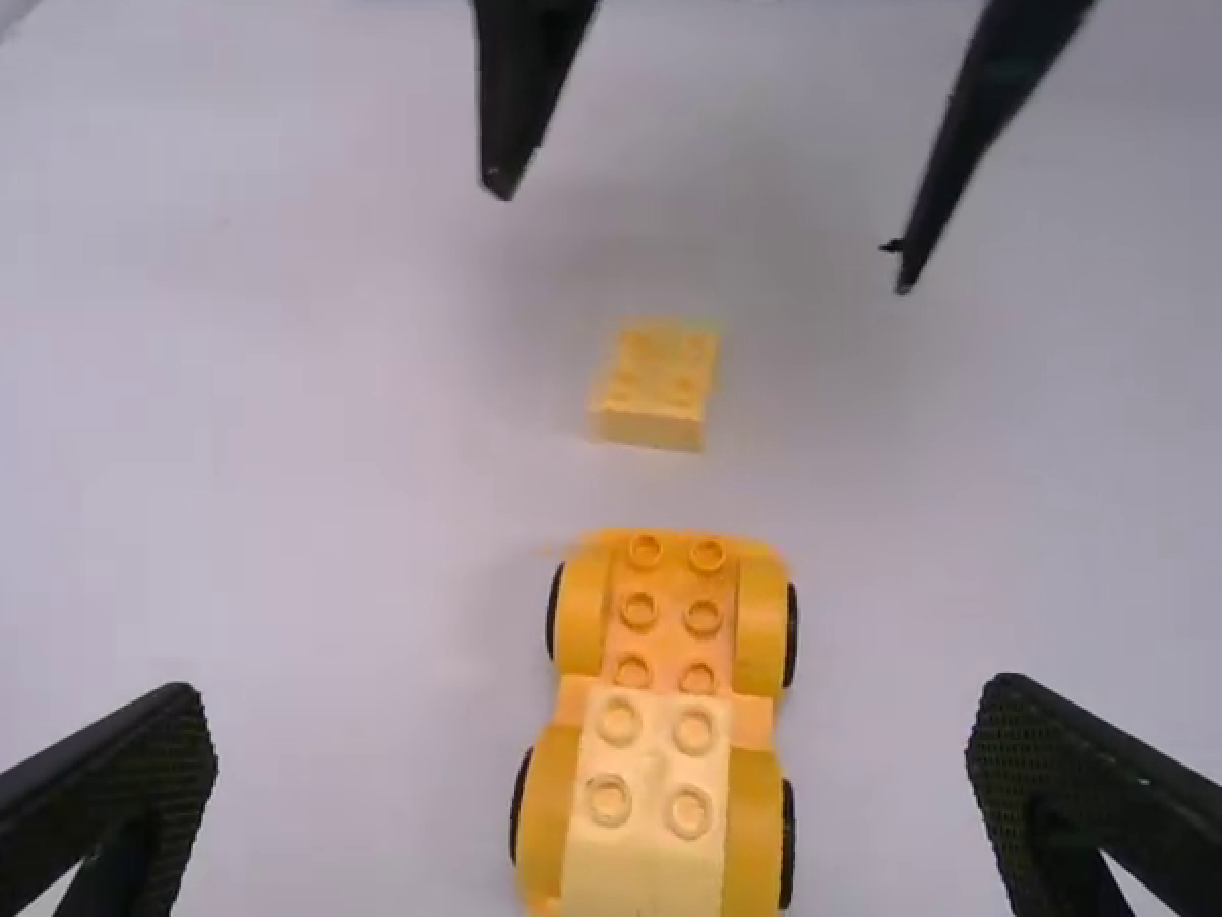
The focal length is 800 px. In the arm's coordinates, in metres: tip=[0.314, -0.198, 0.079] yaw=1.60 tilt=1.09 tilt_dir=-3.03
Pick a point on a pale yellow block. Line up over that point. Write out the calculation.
Pale yellow block: at (647, 820)
Going straight down, the gripper lands at: (658, 837)
Error right in the image ≈ -0.002 m
Error up in the image ≈ 0.003 m
Image right, in the arm's axes = (cos(yaw), sin(yaw)) = (cos(1.60), sin(1.60)) = (-0.029, 1.000)
Image up, in the arm's axes = (-sin(yaw), cos(yaw)) = (-1.000, -0.029)
Move = error right × image right + error up × image up = -0.002 × (-0.029, 1.000) + 0.003 × (-1.000, -0.029) = (-0.003, -0.002) m
Goal = tip + move = (0.314, -0.198) + (-0.003, -0.002) = (0.311, -0.200) m
Distance to move = √((-0.003)² + (-0.002)²) = 0.004 m
Already lined up (within 0.02 m)? 0.004 < 0.02, so yes
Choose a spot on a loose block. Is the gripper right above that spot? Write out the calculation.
Loose block: at (655, 383)
Going straight down, the gripper lands at: (658, 837)
Error right in the image ≈ 0.005 m
Error up in the image ≈ 0.132 m
Image right, in the arm's axes = (cos(yaw), sin(yaw)) = (cos(1.60), sin(1.60)) = (-0.029, 1.000)
Image up, in the arm's axes = (-sin(yaw), cos(yaw)) = (-1.000, -0.029)
Move = error right × image right + error up × image up = 0.005 × (-0.029, 1.000) + 0.132 × (-1.000, -0.029) = (-0.132, 0.001) m
Goal = tip + move = (0.314, -0.198) + (-0.132, 0.001) = (0.182, -0.197) m
Distance to move = √((-0.132)² + 0.001²) = 0.132 m
Lined up (within 0.02 m)? 0.132 ≥ 0.02, so no
